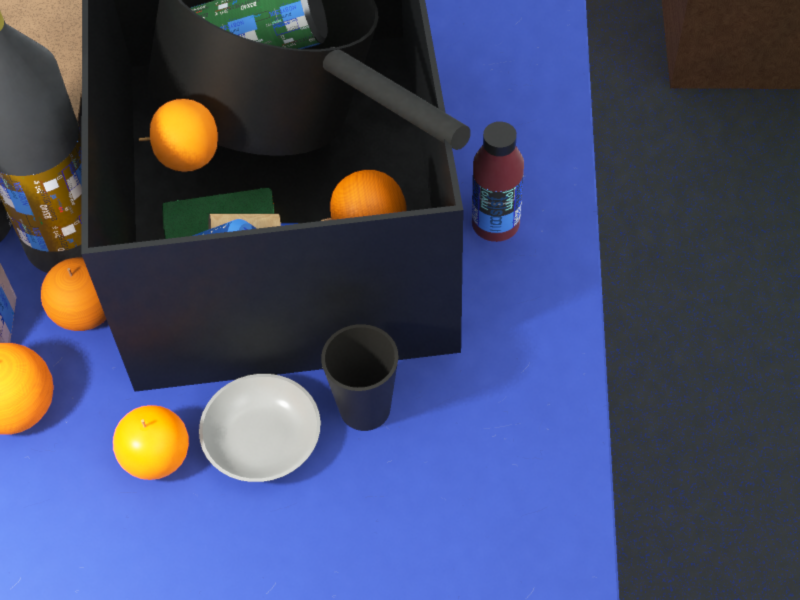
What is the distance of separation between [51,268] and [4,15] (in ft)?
0.972

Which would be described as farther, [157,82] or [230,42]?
[157,82]

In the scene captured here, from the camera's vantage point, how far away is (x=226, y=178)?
1.401 metres

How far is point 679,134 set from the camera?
255.3 centimetres

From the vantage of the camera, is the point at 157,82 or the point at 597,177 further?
the point at 597,177

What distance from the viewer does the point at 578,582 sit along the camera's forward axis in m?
1.164

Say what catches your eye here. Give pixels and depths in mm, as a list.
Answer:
- bowl (259, 427): 1246 mm
- pot (281, 81): 1234 mm

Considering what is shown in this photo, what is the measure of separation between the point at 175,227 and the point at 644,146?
138.6cm

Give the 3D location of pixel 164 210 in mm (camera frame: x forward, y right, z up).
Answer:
(1349, -227, 86)

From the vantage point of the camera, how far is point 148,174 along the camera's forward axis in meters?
1.407

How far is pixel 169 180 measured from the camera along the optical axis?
1.402 metres

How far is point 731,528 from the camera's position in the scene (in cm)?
213.4

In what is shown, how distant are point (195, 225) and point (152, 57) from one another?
162 mm

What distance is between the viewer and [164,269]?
44.11 inches

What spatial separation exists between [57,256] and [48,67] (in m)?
0.219

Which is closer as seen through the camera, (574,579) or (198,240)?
(198,240)

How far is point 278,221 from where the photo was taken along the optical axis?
126.0 centimetres

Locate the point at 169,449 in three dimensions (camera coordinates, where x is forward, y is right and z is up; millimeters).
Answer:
(1188, -195, -127)
